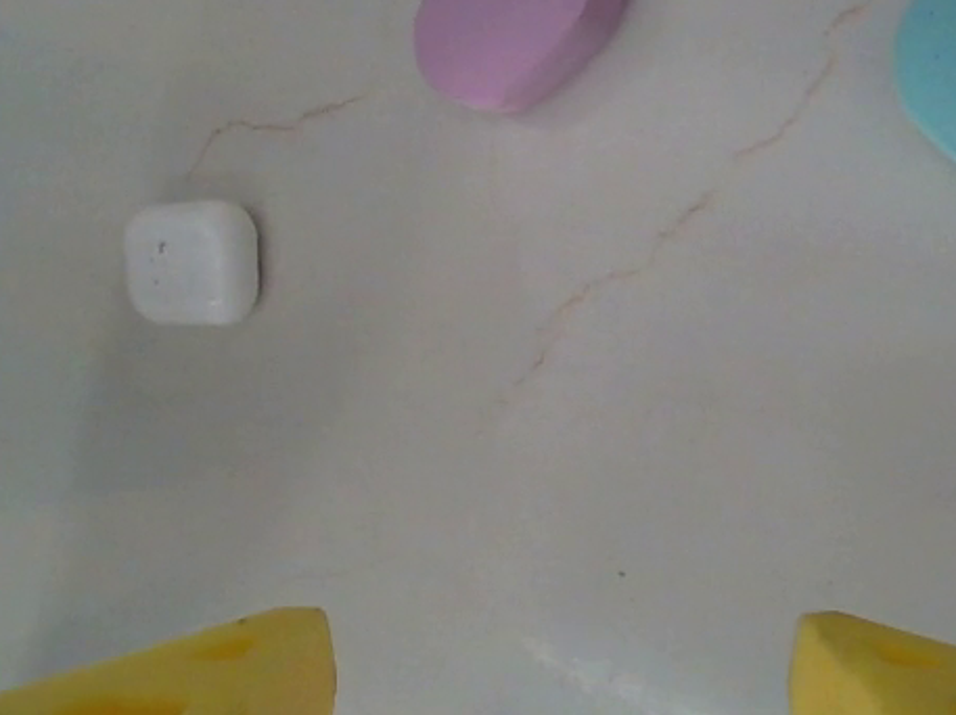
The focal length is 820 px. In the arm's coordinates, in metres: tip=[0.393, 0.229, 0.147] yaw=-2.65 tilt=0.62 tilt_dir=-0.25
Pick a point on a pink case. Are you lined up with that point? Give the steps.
Pink case: pixel (524, 5)
Spot straight below the gripper: (799, 462)
Error right in the picture ≈ -0.064 m
Error up in the picture ≈ 0.116 m
Picture right, in the arm's axes = (cos(yaw), sin(yaw)) = (cos(-2.65), sin(-2.65)) = (-0.882, -0.472)
Picture up, in the arm's axes = (-sin(yaw), cos(yaw)) = (0.472, -0.882)
Move = error right × picture right + error up × picture up = -0.064 × (-0.882, -0.472) + 0.116 × (0.472, -0.882) = (0.111, -0.072) m
Target = tip + move = (0.393, 0.229) + (0.111, -0.072) = (0.504, 0.157) m
Length of the move = √(0.111² + (-0.072)²) = 0.132 m
Lined up (within 0.02 m)? 0.132 ≥ 0.02, so no
